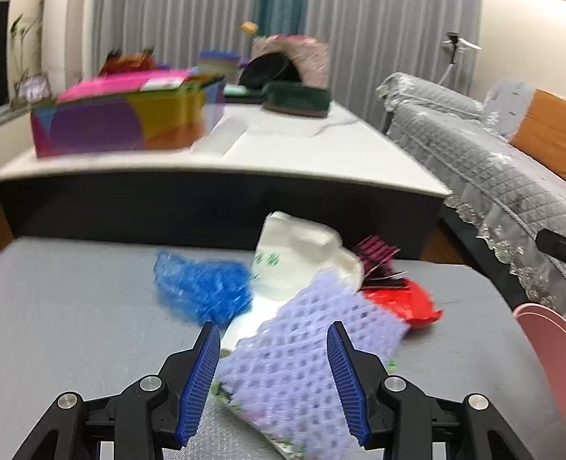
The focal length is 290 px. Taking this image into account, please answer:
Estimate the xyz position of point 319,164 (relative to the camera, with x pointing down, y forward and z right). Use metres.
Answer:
(-0.070, 0.303, 0.039)

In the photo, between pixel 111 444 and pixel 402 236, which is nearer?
pixel 111 444

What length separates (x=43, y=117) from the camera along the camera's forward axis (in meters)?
0.245

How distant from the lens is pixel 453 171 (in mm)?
963

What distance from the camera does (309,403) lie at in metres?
0.150

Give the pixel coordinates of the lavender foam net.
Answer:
[303, 363]

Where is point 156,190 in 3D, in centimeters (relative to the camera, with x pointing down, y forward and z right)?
(-4.2, 27.5, -12.8)

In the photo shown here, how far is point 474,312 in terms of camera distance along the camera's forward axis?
0.277 metres

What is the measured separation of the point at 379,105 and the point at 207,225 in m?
2.095

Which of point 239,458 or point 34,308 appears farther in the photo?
point 34,308

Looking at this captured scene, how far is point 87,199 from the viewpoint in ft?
0.895

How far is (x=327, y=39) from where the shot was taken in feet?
5.601

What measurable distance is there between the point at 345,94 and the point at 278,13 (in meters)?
0.762

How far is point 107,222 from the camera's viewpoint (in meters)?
0.290

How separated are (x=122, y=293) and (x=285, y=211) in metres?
0.182

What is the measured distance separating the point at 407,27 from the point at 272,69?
180.3 cm

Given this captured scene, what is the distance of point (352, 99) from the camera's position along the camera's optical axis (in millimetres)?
1956

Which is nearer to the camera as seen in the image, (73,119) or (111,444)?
(111,444)
